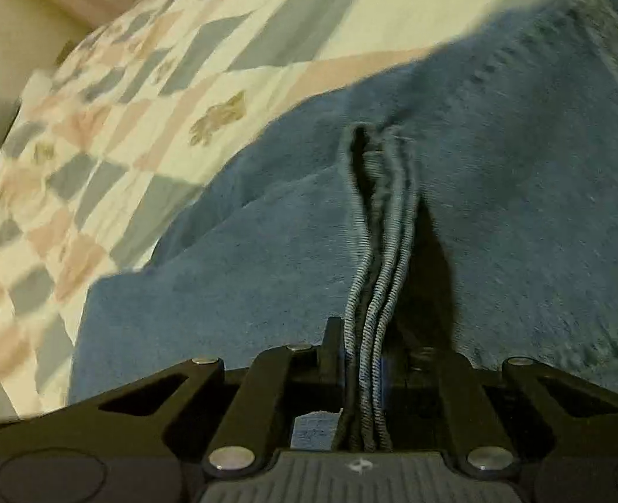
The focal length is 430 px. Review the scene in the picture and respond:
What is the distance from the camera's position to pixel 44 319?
0.643 metres

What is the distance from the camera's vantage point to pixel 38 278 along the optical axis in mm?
764

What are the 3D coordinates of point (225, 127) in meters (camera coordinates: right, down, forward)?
(-0.081, -0.116, 0.396)

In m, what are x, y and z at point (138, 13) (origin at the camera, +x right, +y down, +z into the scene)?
(-0.549, -0.718, 1.129)

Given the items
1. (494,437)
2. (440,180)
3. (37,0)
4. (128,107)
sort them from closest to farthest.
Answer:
(494,437)
(440,180)
(128,107)
(37,0)

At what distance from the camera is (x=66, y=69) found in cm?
129.0

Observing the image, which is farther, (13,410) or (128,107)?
(128,107)

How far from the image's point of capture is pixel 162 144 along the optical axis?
51.5cm

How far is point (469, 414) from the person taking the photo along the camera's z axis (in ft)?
0.223

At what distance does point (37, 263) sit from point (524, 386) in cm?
95.3

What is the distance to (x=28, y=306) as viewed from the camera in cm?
72.8

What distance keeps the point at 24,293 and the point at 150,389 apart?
34.88 inches

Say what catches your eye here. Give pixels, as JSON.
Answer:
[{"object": "jeans", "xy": [381, 210]}]

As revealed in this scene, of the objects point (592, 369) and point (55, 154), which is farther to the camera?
point (55, 154)

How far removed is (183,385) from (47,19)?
2.514 metres

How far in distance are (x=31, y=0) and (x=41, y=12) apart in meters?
0.102

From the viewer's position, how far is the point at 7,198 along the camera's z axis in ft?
3.074

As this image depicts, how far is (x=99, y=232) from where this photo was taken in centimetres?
59.1
